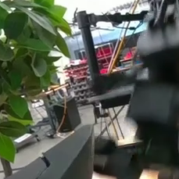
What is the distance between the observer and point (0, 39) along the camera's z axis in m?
0.24

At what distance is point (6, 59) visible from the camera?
0.23m

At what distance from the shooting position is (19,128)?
27.0 cm

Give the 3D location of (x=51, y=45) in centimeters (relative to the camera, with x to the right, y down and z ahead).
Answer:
(-3.5, -4.1, 24.4)

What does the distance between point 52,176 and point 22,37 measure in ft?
0.66

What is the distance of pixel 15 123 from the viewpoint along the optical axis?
267 millimetres

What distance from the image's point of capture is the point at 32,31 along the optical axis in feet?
0.81

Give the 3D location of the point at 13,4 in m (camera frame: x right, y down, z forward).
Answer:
(-0.070, -0.078, 0.240)

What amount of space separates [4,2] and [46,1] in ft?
0.14

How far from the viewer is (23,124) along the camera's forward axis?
270 mm

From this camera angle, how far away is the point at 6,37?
24.0 cm

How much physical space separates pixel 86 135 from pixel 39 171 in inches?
1.09

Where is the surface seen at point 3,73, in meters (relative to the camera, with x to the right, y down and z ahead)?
(-0.083, -0.016, 0.257)

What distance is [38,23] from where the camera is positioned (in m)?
0.24

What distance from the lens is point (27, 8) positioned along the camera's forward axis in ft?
0.81

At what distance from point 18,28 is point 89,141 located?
178 mm
